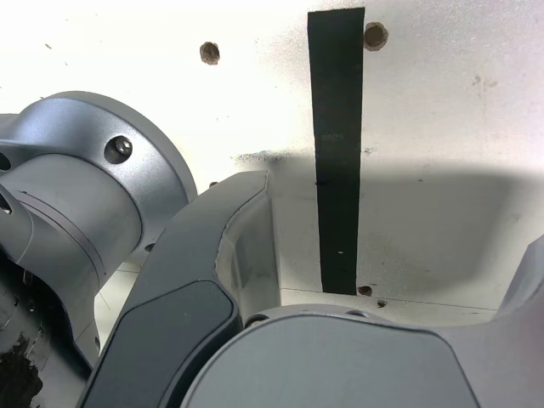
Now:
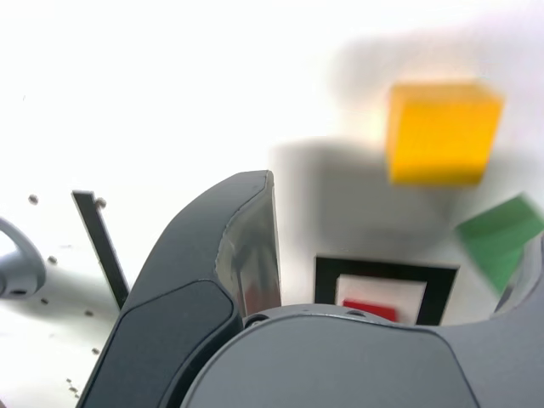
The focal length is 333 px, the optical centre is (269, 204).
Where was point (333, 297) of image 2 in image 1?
out of view
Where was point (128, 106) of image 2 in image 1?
out of view
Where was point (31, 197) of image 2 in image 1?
[206, 47]
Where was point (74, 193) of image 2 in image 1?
[315, 18]
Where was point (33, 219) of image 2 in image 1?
[199, 102]
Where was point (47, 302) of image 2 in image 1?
hidden
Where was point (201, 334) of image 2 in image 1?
on the gripper
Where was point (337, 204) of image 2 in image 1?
out of view
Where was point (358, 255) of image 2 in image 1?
out of view
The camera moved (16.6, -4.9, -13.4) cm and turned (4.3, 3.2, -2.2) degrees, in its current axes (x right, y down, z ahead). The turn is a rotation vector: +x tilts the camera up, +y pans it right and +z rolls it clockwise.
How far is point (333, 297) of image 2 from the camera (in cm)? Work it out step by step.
In image 1: out of view, so can't triangulate
Estimated depth ≈ 26.1 cm
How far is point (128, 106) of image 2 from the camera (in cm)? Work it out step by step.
In image 1: out of view, so can't triangulate
Estimated depth ≈ 21.2 cm
